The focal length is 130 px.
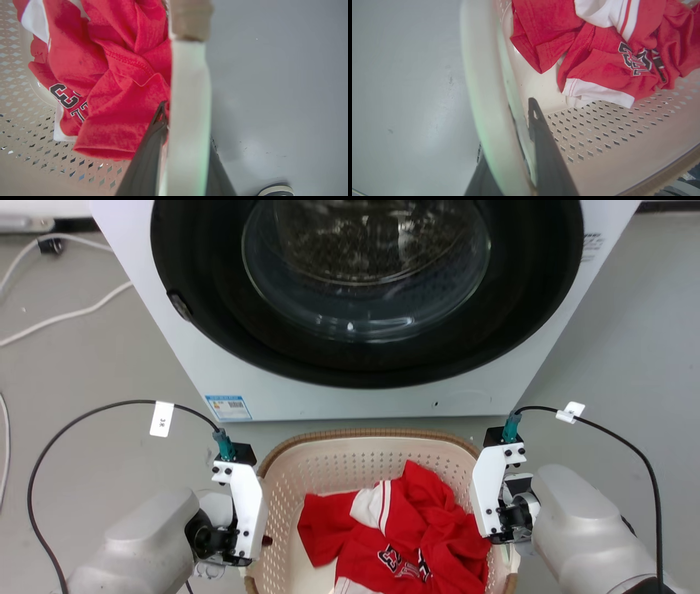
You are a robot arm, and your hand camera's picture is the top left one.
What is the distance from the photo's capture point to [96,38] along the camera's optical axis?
0.495ft

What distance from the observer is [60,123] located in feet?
0.699

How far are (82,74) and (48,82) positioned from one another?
0.064 meters

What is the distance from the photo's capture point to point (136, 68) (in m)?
0.144

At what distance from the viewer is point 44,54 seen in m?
0.202

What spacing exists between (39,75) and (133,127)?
0.510 feet

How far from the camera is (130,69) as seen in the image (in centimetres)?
14.5

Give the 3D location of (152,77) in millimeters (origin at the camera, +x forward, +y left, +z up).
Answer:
(147, 22, 21)

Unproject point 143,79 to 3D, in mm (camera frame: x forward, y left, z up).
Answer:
(149, 32, 19)

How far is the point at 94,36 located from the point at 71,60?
4.0 centimetres

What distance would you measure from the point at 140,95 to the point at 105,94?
51 mm

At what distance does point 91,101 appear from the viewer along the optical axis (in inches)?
6.66

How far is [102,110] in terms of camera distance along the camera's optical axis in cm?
16.6

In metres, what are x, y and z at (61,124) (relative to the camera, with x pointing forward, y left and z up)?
(0.211, 0.178, -0.044)

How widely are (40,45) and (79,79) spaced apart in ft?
0.350

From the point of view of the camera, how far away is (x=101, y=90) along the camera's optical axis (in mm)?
167

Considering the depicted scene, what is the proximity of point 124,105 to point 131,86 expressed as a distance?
25 millimetres

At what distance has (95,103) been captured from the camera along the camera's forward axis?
169mm
